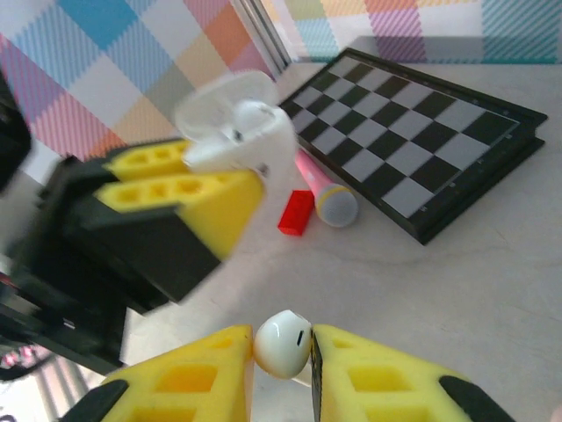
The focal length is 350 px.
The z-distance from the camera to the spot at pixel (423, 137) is 41.8cm.
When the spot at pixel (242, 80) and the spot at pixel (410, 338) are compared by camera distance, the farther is the spot at pixel (410, 338).
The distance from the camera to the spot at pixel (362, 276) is 40.2cm.
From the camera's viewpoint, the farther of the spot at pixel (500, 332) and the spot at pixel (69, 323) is the spot at pixel (500, 332).
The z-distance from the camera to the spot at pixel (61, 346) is 13.7cm.
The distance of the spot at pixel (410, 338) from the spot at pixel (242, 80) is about 30.5cm.
